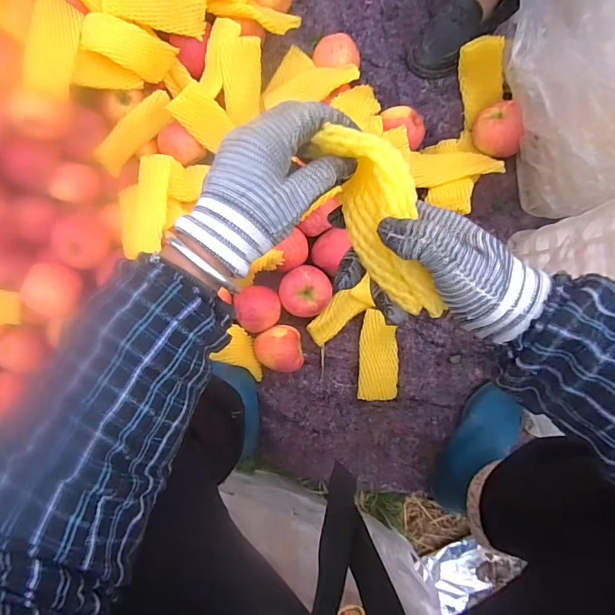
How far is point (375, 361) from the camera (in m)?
0.660
